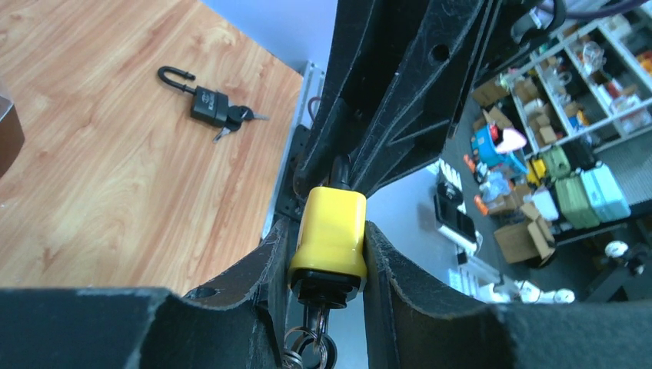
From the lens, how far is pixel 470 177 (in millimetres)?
3306

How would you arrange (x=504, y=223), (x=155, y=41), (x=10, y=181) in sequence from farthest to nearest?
(x=504, y=223) → (x=155, y=41) → (x=10, y=181)

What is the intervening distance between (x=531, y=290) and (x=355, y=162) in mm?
951

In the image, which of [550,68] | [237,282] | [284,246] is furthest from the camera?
[550,68]

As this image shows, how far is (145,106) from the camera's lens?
0.445 m

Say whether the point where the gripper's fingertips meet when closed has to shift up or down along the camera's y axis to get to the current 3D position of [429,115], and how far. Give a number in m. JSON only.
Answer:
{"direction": "up", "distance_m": 0.055}

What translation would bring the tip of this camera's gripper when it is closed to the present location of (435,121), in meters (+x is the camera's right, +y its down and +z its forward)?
(0.055, -0.052, 0.024)

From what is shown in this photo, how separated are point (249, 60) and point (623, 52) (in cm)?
456.1

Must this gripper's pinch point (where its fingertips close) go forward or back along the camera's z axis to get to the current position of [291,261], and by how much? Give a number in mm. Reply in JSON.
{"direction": "back", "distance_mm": 53}

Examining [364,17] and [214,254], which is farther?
[214,254]

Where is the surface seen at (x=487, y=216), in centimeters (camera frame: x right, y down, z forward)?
(148.6, 27.5, 315.9)

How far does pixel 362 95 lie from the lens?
17.2cm

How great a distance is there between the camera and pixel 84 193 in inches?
13.91

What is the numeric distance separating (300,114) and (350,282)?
575 millimetres

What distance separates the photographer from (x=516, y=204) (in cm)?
321.2

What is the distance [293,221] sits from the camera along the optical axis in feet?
1.711

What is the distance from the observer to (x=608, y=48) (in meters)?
3.830

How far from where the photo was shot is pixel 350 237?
0.391ft

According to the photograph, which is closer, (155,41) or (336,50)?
(336,50)

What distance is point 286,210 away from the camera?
1.697ft

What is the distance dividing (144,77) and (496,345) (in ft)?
1.771

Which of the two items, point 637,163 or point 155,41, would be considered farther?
point 637,163

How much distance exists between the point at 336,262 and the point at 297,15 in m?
0.691

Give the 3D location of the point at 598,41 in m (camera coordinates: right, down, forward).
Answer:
(3.229, -1.777, 3.980)

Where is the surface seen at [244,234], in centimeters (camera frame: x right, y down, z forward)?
(-12.1, 6.4, 45.8)

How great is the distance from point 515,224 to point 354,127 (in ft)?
11.467

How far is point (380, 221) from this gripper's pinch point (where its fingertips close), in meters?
0.537
